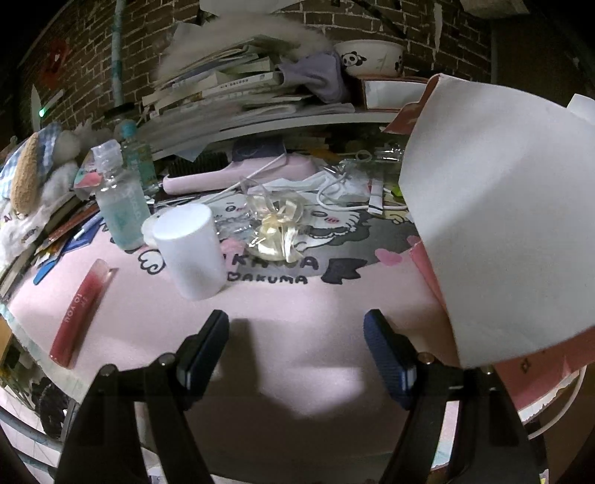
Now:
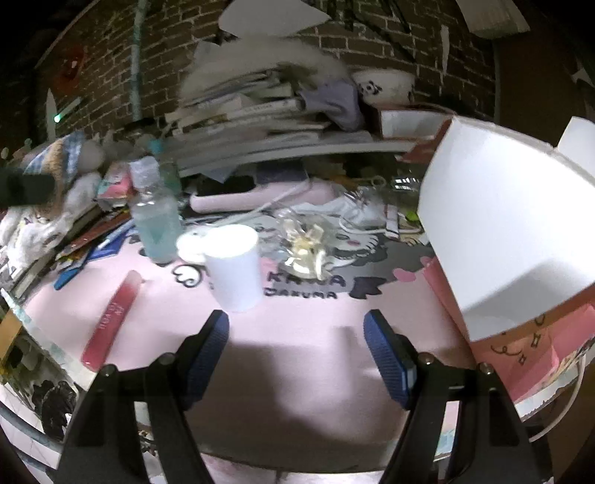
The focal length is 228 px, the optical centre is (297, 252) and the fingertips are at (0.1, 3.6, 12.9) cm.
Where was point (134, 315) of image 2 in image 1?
[100, 306]
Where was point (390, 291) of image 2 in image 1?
[370, 274]
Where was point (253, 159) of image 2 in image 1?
[226, 136]
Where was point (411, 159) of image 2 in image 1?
[396, 130]
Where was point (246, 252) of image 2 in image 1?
[196, 233]
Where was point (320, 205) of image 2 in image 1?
[298, 181]
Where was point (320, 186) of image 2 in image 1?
[298, 161]
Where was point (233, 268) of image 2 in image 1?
[187, 251]
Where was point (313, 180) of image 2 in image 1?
[291, 155]
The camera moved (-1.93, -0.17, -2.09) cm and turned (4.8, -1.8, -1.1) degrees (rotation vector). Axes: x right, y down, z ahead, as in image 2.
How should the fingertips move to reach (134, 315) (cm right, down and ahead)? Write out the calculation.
In image 1: (100, 306)
Lens distortion: too large to triangulate
Estimated depth ~ 15.1 cm
Right of the camera ~ -13.8 cm
Down from the camera ~ 5.3 cm
Offset = (right, down, depth) - fingertips = (-13.8, 5.3, 15.1) - (0.1, 3.6, 12.9) = (-13.9, 1.7, 2.2) cm
Would the fingertips close on that exact spot? no
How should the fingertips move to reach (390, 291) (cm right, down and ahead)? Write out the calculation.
In image 1: (370, 274)
Lens distortion: too large to triangulate
Estimated depth ~ 17.5 cm
Right of the camera ~ 7.7 cm
Down from the camera ~ 3.2 cm
Offset = (right, down, depth) - fingertips = (7.7, 3.2, 17.5) - (0.1, 3.6, 12.9) = (7.6, -0.4, 4.6) cm
Would the fingertips close on that exact spot? no
